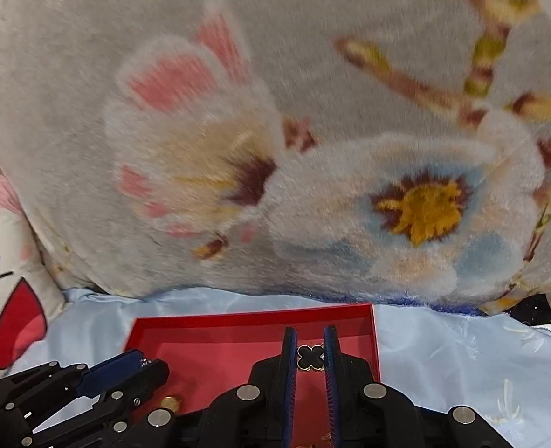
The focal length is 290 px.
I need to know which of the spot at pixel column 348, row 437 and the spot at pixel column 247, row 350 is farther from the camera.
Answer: spot at pixel column 247, row 350
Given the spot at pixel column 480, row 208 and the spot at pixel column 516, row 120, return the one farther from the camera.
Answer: spot at pixel column 480, row 208
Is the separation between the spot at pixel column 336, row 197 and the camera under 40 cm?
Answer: Yes
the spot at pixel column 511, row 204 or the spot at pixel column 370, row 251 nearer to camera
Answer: spot at pixel column 511, row 204
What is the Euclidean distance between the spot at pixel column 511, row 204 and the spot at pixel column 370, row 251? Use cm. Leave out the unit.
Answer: 11.9
